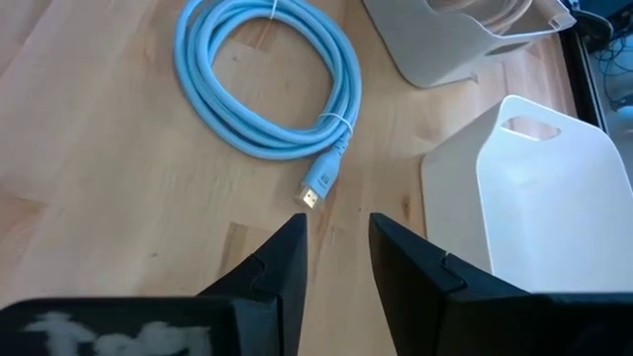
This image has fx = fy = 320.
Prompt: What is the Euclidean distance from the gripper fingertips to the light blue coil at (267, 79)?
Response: 0.159 meters, roughly.

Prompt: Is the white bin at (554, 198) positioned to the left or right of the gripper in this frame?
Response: For the white bin at (554, 198), it's right.

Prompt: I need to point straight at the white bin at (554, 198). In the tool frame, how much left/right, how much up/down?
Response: The gripper should go 0.207 meters to the right and 0.065 meters down.

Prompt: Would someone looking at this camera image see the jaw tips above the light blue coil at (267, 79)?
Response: No.

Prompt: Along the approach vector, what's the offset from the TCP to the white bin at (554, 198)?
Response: Close to 0.169 meters.

